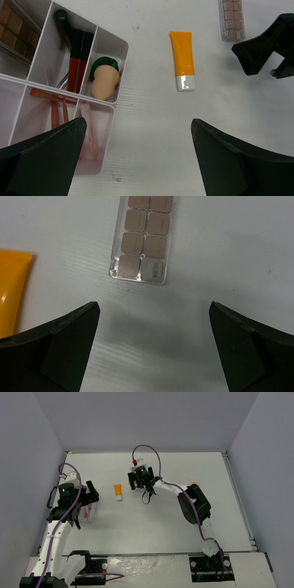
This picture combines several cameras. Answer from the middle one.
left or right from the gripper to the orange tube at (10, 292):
left
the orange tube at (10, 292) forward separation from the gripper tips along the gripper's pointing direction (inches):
0.8
